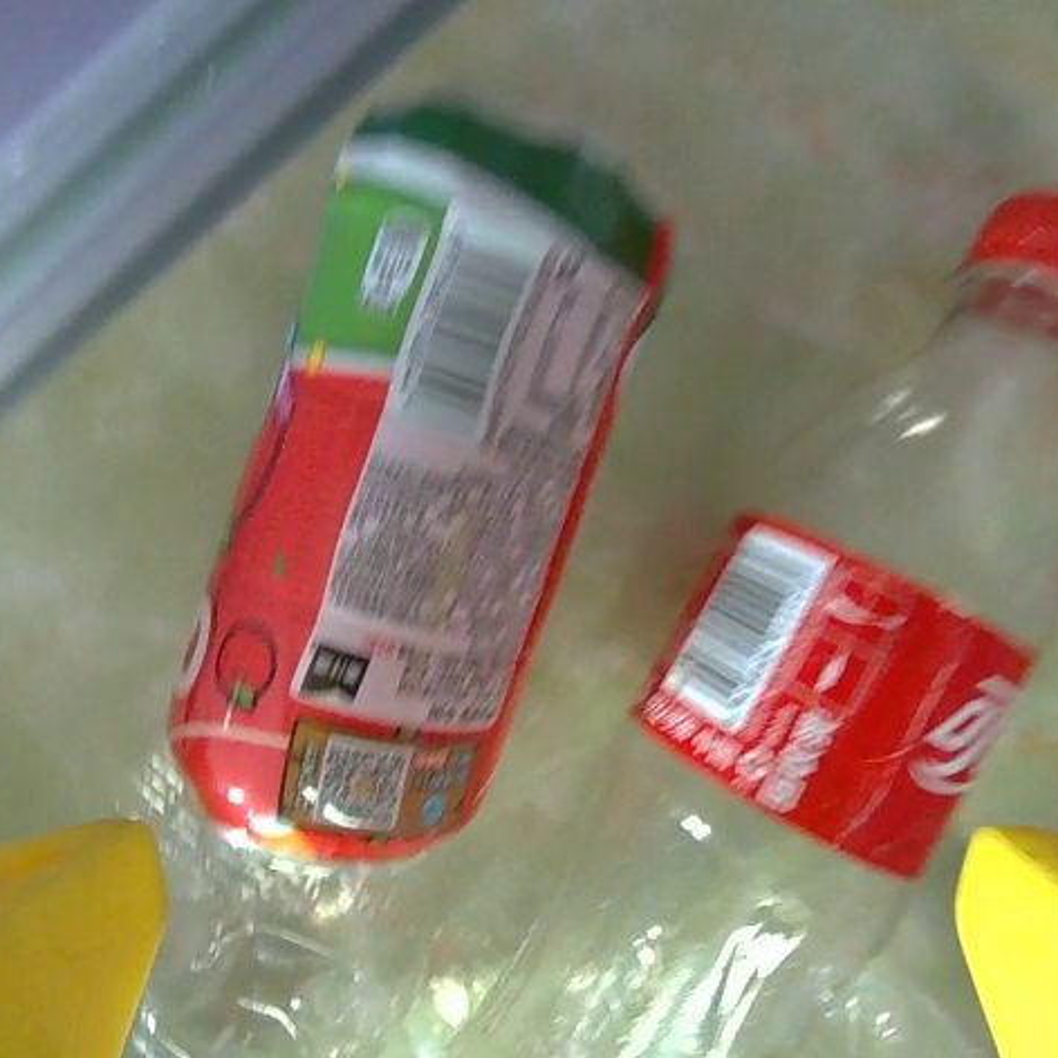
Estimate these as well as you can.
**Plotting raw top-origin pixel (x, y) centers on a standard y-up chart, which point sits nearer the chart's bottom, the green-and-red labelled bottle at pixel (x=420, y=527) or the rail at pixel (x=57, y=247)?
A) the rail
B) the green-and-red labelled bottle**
A

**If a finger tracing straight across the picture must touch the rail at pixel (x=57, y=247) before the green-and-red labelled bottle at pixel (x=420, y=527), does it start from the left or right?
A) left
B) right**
A

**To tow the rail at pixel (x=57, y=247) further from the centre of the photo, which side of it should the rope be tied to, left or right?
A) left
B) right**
A

